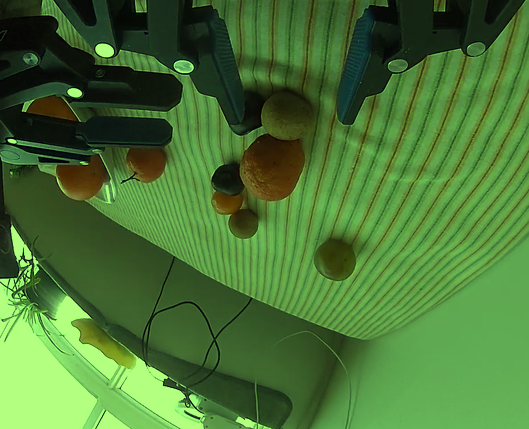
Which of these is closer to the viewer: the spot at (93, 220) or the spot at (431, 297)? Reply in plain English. Measured from the camera, the closer of the spot at (93, 220) and the spot at (431, 297) is the spot at (431, 297).
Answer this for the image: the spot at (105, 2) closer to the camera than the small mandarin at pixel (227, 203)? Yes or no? Yes
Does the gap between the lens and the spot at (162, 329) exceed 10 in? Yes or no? Yes
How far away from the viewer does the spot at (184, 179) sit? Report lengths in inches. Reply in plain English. From where the picture was taken, the spot at (184, 179) is about 9.5 in away.
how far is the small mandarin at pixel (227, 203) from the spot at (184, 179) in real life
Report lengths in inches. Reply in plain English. The 3D distance between the spot at (184, 179) and the small mandarin at pixel (227, 203) comes to 2.3 in.
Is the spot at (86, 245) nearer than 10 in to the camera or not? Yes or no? No
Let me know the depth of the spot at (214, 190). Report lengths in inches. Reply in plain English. From where the picture was taken, the spot at (214, 190) is about 9.3 in away.
